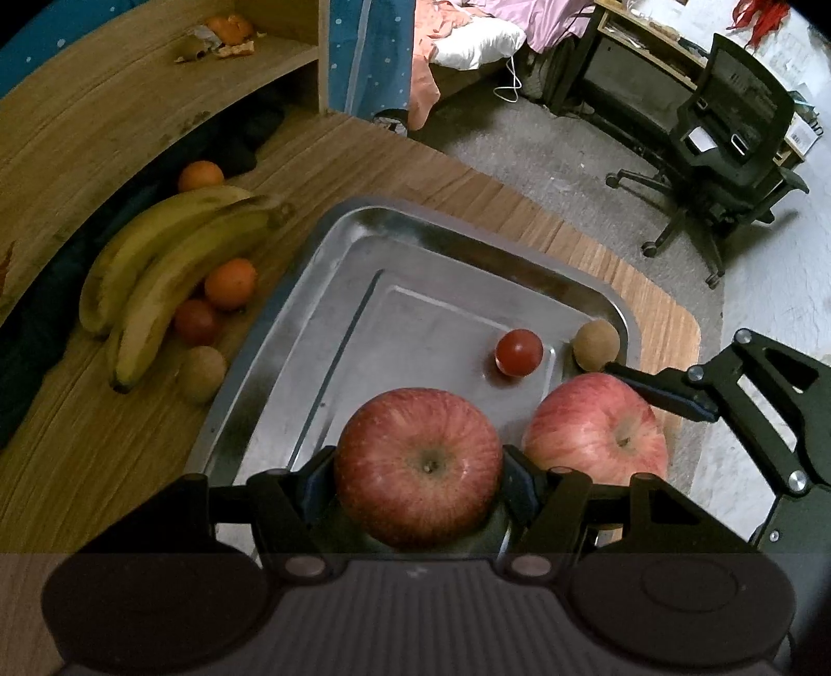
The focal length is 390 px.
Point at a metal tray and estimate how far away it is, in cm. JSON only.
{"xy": [291, 302], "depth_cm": 19.1}
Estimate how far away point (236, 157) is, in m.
0.22
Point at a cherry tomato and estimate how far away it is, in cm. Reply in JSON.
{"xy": [518, 352], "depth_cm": 19.0}
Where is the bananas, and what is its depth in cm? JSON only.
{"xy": [156, 276], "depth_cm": 16.5}
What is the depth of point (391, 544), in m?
0.12
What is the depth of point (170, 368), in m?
0.18
